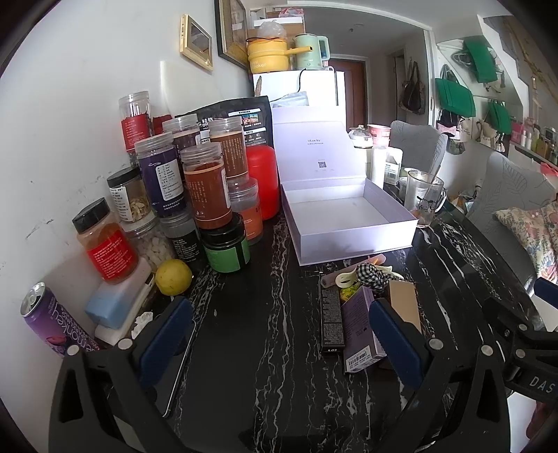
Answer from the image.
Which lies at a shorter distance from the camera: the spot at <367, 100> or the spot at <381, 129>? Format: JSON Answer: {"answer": "spot at <381, 129>"}
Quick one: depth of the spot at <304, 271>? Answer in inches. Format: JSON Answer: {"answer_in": 12.9}
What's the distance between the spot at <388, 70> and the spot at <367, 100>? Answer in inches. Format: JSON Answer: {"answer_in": 32.4}
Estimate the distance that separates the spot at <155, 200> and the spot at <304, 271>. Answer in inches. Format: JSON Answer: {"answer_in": 9.7}
